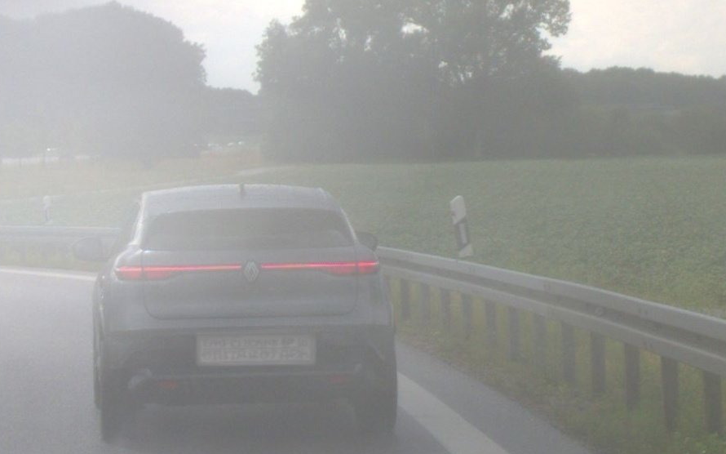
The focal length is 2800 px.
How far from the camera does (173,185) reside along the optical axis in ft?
50.6

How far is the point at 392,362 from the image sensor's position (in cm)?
1547

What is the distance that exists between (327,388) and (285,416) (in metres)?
0.28

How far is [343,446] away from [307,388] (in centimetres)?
37

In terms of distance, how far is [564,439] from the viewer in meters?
15.9

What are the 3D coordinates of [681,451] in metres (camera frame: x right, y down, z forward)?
(1.78, 1.25, 15.74)

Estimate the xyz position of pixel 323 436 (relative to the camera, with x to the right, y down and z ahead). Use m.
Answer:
(-0.22, 1.14, 15.41)

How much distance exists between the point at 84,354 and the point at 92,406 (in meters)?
0.29

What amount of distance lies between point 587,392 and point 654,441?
135 inches

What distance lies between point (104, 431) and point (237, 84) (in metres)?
2.04

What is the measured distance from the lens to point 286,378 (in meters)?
15.4

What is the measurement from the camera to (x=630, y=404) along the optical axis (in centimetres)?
1867

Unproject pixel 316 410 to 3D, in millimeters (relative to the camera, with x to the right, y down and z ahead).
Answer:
(-260, 1004, 15412)

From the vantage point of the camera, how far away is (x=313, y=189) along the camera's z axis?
15.4m

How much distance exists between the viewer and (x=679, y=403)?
18.5m

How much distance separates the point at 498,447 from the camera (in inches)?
614

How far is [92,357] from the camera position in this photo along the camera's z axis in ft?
50.1

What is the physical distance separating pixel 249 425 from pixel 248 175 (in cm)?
137
